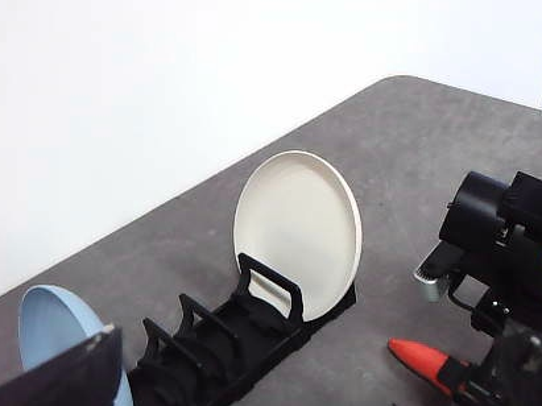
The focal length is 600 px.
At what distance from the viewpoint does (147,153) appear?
95.2 centimetres

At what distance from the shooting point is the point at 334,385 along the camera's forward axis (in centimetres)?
63.9

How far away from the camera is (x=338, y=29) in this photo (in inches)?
44.38

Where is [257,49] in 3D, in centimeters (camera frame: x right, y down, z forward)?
(-2.1, -25.8, 101.8)

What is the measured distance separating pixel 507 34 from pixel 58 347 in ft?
4.536

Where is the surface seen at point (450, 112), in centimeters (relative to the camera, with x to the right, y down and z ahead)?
(32.6, -16.5, 107.8)

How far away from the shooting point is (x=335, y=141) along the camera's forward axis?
1.065 meters

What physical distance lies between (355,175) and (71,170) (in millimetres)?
428

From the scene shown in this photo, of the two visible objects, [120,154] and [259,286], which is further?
[120,154]

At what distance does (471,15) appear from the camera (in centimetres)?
140.5

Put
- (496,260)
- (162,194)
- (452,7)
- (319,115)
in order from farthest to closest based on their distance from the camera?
(452,7) > (319,115) > (162,194) > (496,260)

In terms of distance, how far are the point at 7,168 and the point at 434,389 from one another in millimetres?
606

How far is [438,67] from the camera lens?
54.84 inches

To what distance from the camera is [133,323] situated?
0.779m

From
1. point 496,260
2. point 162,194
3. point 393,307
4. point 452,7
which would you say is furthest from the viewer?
point 452,7

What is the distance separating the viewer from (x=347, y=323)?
0.707 meters

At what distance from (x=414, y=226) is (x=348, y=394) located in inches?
11.62

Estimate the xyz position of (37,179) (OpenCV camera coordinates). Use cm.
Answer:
(-32.0, -3.1, 85.3)

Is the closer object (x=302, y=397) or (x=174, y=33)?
(x=302, y=397)

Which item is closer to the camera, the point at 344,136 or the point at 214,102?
the point at 214,102

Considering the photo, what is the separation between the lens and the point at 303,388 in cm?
64.3

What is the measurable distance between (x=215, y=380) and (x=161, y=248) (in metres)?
0.297

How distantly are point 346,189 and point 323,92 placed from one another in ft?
1.774
